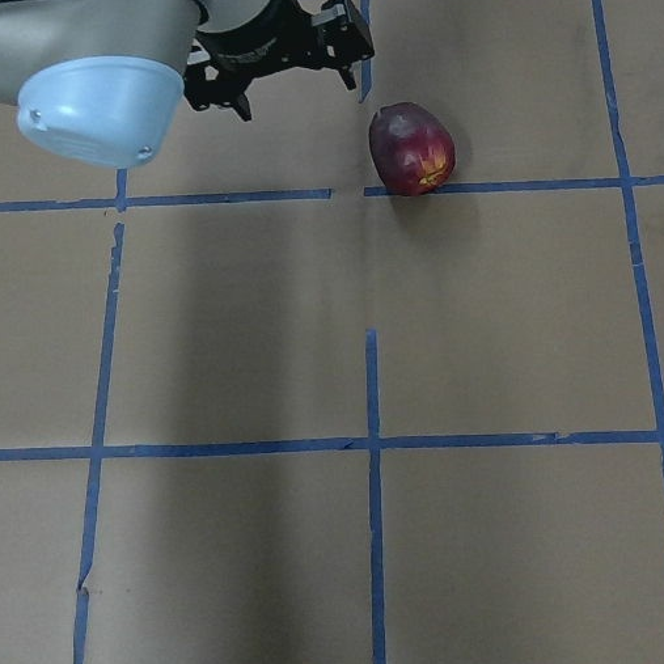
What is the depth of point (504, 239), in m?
0.859
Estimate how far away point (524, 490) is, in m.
0.764
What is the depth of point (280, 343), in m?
0.827
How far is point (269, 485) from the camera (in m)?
0.773
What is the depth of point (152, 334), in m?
0.836
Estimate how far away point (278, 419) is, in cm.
79.7
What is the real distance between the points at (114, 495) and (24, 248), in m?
0.256
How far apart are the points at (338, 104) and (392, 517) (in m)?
0.400
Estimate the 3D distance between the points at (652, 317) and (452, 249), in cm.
18.9
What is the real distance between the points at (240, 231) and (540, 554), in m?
0.389
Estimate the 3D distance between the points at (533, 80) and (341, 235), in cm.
25.5
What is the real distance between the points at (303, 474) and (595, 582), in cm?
25.1
